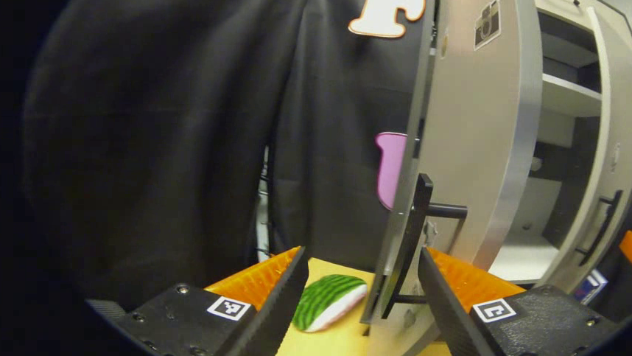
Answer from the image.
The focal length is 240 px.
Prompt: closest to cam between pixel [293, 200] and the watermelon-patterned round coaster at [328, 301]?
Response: the watermelon-patterned round coaster at [328, 301]

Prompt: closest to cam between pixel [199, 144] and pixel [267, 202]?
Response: pixel [199, 144]

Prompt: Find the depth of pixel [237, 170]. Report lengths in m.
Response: about 0.614 m

